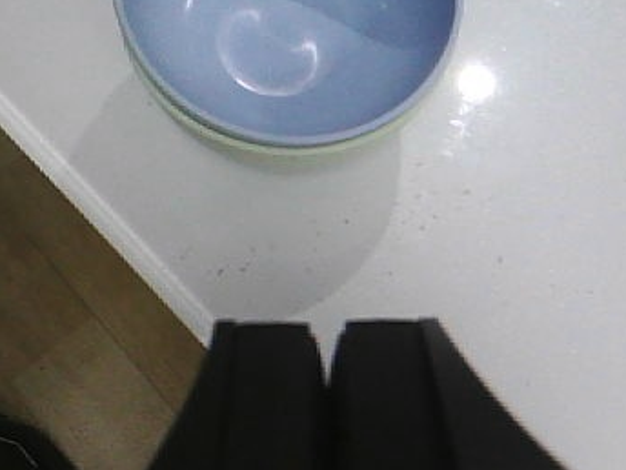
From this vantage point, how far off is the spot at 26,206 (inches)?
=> 47.0 in.
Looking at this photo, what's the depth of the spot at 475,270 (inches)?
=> 14.6 in.
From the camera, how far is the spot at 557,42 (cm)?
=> 41.4 cm.
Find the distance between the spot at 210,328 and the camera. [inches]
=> 14.0 in.
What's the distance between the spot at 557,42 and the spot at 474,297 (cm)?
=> 13.3 cm.
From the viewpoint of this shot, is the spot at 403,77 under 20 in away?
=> Yes.
